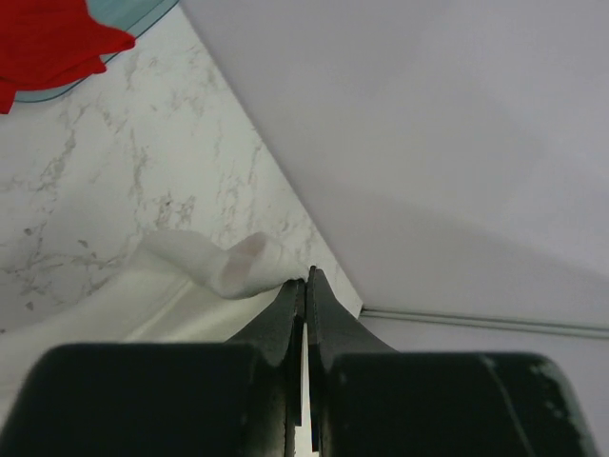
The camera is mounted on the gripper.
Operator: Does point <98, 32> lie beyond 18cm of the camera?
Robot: yes
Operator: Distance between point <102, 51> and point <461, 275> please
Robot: 84.1cm
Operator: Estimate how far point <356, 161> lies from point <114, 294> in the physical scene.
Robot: 48.9cm
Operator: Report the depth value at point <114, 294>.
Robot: 47.4cm
